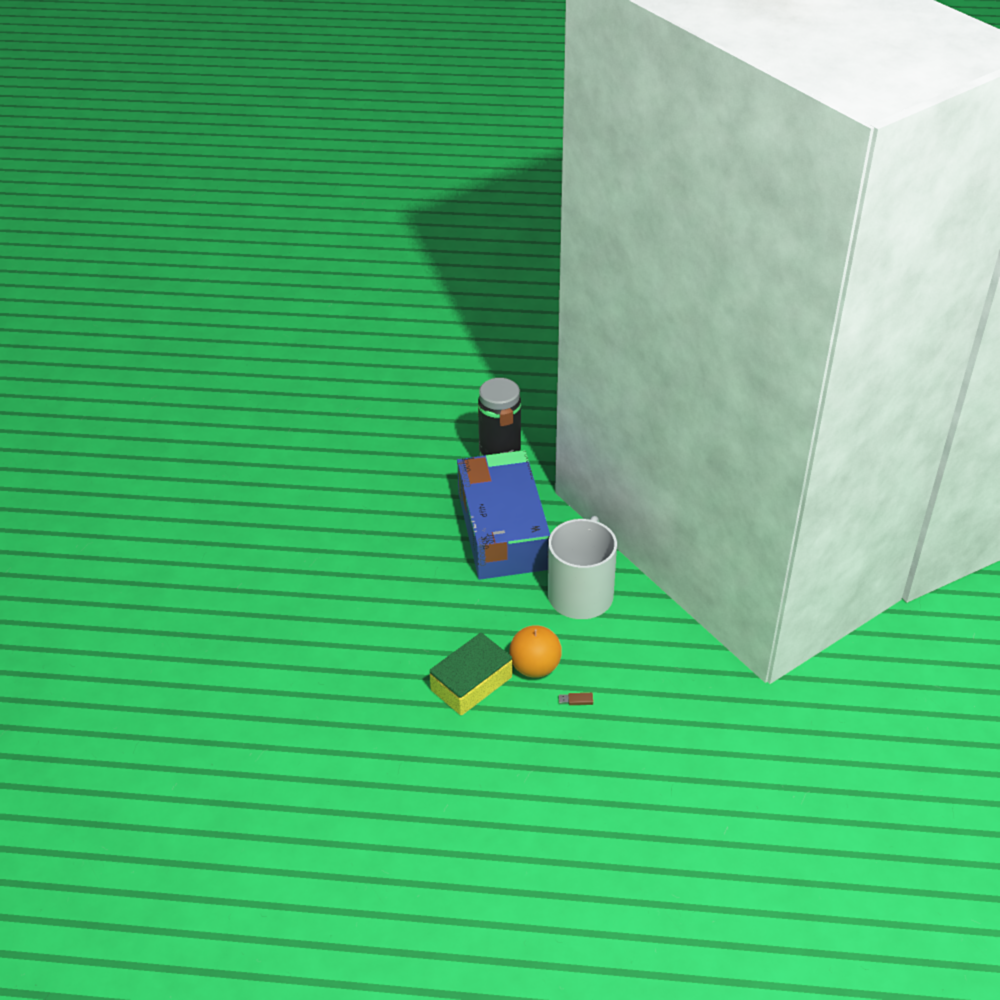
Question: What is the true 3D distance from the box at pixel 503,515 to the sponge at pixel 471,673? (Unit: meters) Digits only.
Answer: 0.25

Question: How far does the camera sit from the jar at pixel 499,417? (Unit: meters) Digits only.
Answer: 1.90

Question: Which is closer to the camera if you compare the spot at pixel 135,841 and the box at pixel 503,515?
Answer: spot at pixel 135,841

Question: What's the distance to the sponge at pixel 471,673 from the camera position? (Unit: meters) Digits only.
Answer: 1.69

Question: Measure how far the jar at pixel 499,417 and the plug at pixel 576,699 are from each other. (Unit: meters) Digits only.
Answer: 0.43

